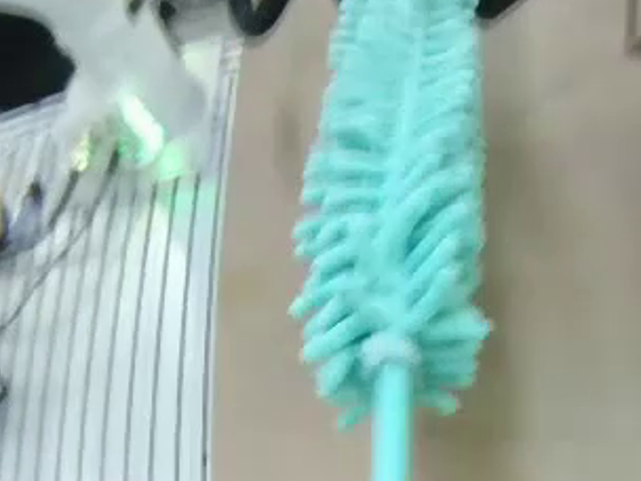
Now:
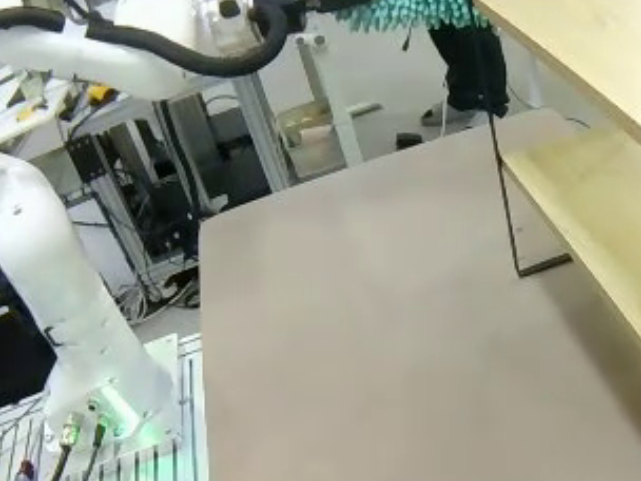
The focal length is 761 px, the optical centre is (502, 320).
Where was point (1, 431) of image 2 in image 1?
[15, 143]
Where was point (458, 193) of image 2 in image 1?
out of view
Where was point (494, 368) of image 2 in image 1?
[579, 164]
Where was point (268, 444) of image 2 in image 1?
[296, 209]
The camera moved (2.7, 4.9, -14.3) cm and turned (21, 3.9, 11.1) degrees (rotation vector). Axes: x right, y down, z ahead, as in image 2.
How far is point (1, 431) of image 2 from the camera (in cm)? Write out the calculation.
In image 1: (15, 143)
Lens distortion: too large to triangulate
Estimated depth ≈ 104.5 cm
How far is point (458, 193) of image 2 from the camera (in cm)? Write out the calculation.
In image 1: out of view, so can't triangulate
Estimated depth ≈ 105.6 cm
